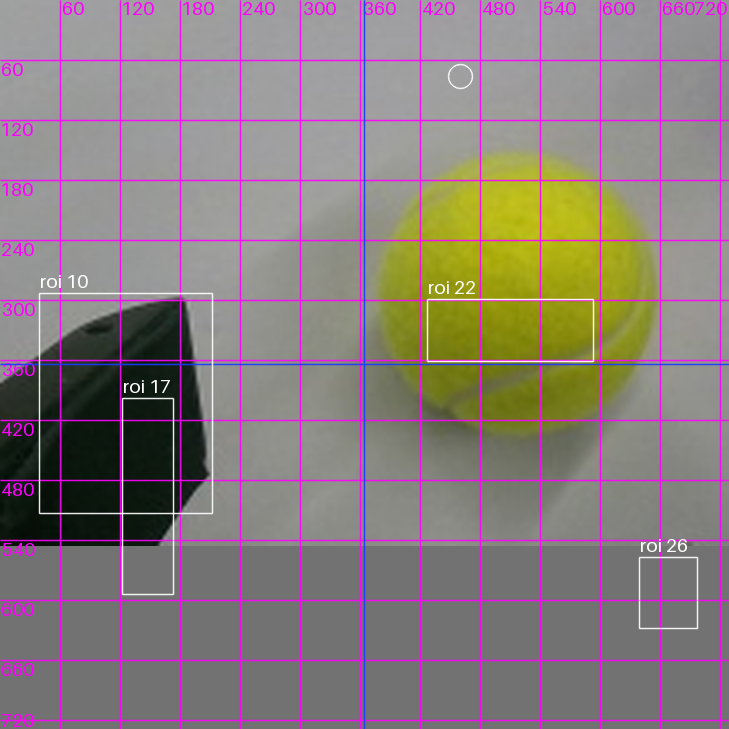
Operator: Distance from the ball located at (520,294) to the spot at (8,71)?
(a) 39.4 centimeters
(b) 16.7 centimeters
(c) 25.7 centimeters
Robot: b
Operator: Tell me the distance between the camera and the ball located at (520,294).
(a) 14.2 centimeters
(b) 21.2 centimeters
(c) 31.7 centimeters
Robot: a
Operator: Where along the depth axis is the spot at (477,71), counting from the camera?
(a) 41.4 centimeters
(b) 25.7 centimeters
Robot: b
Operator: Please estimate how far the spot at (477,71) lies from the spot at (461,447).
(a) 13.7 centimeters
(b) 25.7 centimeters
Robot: a
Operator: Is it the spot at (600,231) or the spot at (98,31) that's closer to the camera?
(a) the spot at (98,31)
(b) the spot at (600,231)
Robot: b
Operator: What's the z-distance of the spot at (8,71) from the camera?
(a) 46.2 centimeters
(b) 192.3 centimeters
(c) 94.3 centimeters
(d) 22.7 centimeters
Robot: d
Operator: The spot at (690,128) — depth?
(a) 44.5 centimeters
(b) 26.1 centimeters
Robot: b
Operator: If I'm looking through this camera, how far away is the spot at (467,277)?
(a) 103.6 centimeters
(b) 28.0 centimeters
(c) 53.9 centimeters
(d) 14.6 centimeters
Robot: d
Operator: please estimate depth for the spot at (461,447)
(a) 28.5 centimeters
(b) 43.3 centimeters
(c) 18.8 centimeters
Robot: c
